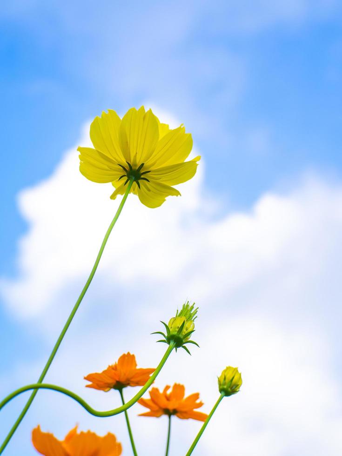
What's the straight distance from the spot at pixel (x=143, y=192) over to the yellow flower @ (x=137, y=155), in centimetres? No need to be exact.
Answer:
About 3 centimetres
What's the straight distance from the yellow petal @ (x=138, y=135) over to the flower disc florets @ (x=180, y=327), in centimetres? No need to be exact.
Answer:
About 8 centimetres
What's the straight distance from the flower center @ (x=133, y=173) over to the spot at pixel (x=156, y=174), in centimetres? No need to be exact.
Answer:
About 1 centimetre
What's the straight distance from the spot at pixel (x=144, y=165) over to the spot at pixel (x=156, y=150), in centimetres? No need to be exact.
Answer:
About 1 centimetre
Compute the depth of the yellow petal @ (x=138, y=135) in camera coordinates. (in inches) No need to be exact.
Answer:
About 12 inches
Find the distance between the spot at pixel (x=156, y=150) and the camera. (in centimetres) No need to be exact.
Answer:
About 32 centimetres
